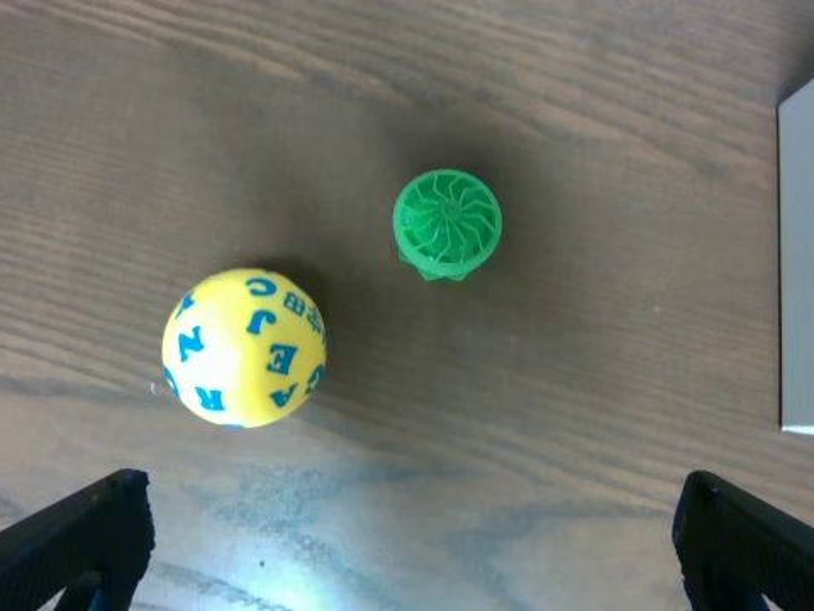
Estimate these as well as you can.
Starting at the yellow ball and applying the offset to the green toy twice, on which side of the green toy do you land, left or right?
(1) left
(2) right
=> (2)
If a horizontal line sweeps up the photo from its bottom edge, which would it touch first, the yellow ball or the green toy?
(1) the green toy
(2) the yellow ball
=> (2)
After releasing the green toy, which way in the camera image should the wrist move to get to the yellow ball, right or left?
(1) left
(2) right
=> (1)
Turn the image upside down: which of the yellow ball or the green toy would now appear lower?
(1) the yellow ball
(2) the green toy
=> (2)
